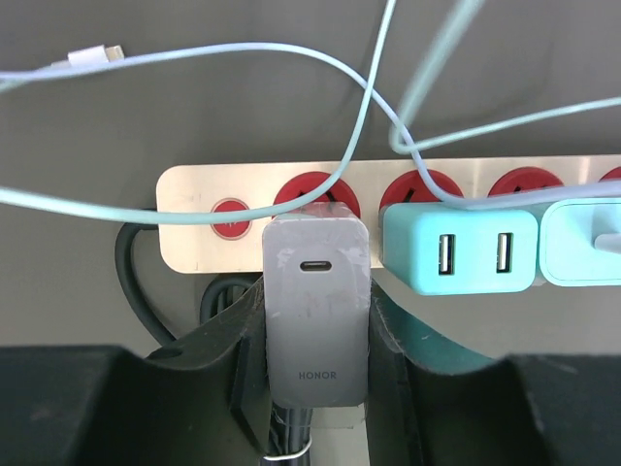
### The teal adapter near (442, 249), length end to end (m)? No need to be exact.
Best guess, 0.05 m.

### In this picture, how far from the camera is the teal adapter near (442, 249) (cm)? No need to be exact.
The teal adapter near (442, 249) sits about 11 cm away.

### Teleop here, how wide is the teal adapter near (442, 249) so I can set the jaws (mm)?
25 mm

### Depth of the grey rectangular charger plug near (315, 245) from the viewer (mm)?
I'd say 103 mm.

